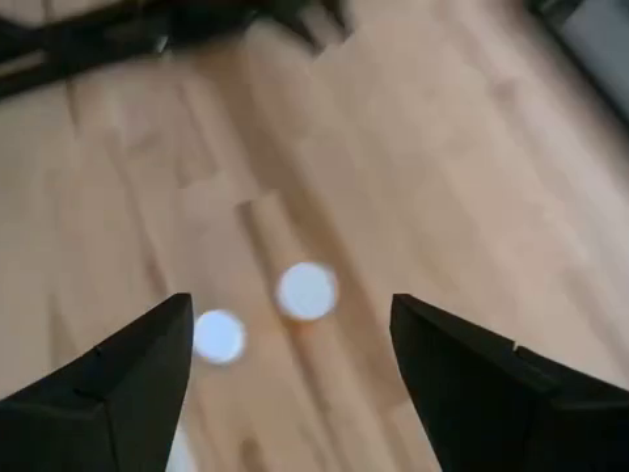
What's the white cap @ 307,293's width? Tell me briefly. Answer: A grasp on the white cap @ 307,293 requires a jaw opening of about 0.046 m.
